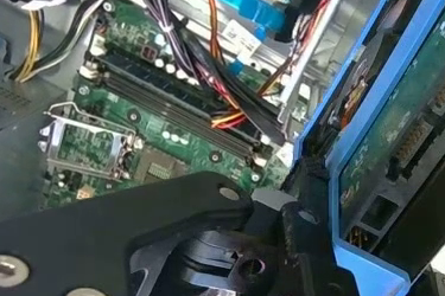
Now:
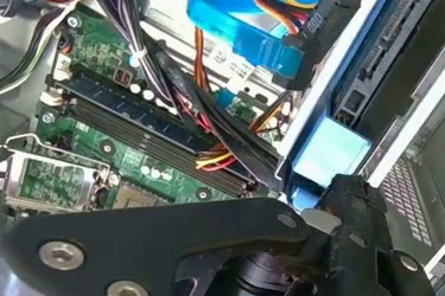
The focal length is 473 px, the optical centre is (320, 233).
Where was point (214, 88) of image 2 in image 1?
[226, 61]
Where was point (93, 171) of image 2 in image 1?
[121, 136]
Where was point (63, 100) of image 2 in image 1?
[98, 73]
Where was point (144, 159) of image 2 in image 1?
[165, 125]
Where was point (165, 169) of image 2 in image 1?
[183, 135]
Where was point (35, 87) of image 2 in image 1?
[73, 63]
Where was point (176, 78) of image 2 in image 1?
[196, 50]
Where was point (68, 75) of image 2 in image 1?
[103, 51]
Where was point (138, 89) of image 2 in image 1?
[161, 63]
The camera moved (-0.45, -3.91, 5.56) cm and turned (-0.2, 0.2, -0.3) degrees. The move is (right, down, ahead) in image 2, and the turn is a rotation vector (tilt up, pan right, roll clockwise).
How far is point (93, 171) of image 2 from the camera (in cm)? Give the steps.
In image 1: (121, 136)
Lens distortion: small
Without the rotation = (121, 136) rotated by (0.2, -0.2, 0.3) degrees = (119, 133)
Shift in y = 133 - 171 = -38 px
Pixels from centre = 133 - 233 = -100 px
Depth = (focal length * move down - pixels from centre * move ahead) / shift = (473 * (-3.91) - (-100) * 5.56) / (-38) = (-1849.43 - (-556)) / (-38) = -1293.43 / (-38) = 34.0 cm
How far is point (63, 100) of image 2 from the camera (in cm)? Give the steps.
In image 1: (98, 73)
Lens distortion: small
Without the rotation = (98, 73) rotated by (0.2, -0.2, 0.3) degrees = (97, 70)
Shift in x = 97 - 63 = 34 px
Pixels from centre = 97 - 320 = -223 px
Depth = (focal length * move right - pixels from centre * move ahead) / shift = (473 * (-0.45) - (-223) * 5.56) / 34 = (-212.85 - (-1239.88)) / 34 = 1027.03 / 34 = 30.2 cm
